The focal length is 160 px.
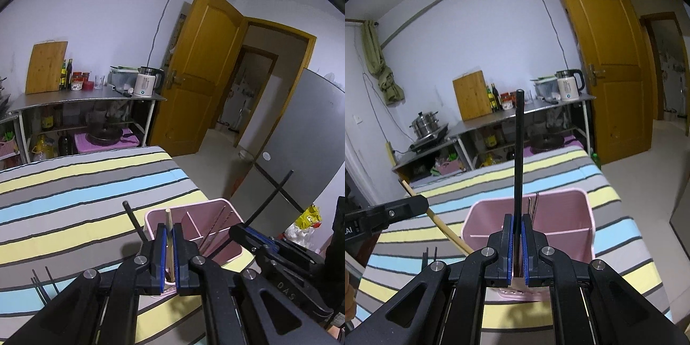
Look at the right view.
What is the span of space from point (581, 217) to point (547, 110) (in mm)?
1386

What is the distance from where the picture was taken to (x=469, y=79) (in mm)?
1307

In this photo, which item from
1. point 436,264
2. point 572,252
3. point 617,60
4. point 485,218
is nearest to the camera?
point 436,264

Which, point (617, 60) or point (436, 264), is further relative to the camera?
point (617, 60)

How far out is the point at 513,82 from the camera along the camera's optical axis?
1386 mm

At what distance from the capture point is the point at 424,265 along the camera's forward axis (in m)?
0.292

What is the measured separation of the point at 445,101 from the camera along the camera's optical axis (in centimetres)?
142.3

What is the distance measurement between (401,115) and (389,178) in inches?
29.59

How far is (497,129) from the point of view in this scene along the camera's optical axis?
150.4 centimetres

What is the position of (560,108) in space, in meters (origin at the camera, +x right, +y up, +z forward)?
(0.391, 0.590, 1.388)

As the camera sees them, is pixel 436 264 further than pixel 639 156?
No

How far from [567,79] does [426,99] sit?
4.434ft

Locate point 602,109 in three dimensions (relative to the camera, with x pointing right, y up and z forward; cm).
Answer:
(73.7, 55.5, 120.9)

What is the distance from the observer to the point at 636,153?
148.7 cm

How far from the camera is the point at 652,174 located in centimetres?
117.7

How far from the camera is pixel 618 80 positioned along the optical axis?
1069 millimetres

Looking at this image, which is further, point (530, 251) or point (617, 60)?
point (617, 60)

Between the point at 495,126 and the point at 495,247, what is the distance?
4.922 feet

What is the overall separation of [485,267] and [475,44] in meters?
1.709

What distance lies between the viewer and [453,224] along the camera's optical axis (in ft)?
1.265

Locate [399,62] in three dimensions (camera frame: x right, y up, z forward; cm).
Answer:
(-123.3, 118.6, 108.7)

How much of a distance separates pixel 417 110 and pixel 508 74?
3.352ft

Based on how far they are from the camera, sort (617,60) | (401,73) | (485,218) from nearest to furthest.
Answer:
(485,218), (617,60), (401,73)
